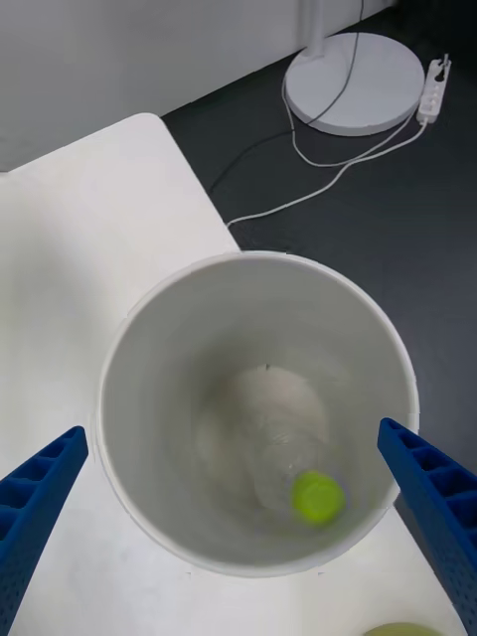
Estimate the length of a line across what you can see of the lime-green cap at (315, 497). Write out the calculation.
Real size ≈ 3.0 cm
Edge pixels: (300, 513), (333, 480)
Apparent size = √((333 − 300)² + (513 − 480)²) = 47 px
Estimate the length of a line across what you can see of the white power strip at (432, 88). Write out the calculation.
Real size ≈ 7.7 cm
Edge pixels: (424, 86), (444, 91)
Apparent size = √((444 − 424)² + (91 − 86)²) = 21 px
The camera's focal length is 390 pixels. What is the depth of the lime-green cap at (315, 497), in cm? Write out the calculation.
Distance = focal length × real size ÷ apparent size = 390 × 3.0 ÷ 47 = 24.9 cm
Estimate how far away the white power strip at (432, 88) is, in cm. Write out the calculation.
Distance = focal length × real size ÷ apparent size = 390 × 7.7 ÷ 21 = 143.0 cm
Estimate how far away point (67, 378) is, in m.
0.51
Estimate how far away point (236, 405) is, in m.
0.47
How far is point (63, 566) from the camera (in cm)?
42.8
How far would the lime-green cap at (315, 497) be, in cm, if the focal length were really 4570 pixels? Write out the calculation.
Distance = focal length × real size ÷ apparent size = 4570 × 3.0 ÷ 47 = 291.7 cm
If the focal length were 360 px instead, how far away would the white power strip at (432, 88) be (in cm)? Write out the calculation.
Distance = focal length × real size ÷ apparent size = 360 × 7.7 ÷ 21 = 132.0 cm
